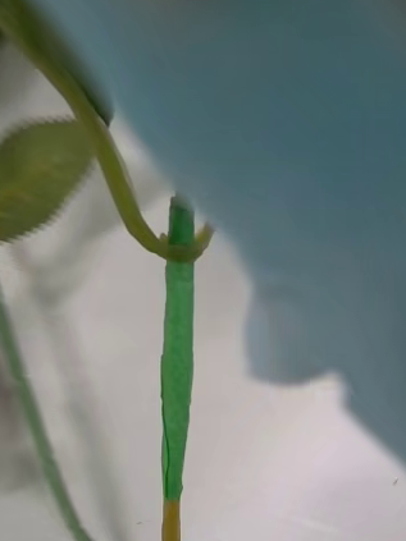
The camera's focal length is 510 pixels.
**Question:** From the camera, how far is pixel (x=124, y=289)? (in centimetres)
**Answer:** ~20.2 centimetres

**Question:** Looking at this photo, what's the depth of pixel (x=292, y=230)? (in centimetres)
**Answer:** ~19.4 centimetres

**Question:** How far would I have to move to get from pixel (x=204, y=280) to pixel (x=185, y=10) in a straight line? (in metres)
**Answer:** ~0.097 metres

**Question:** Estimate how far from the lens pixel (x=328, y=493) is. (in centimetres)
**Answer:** ~20.5 centimetres

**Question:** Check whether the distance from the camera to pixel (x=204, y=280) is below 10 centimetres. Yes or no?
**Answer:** no

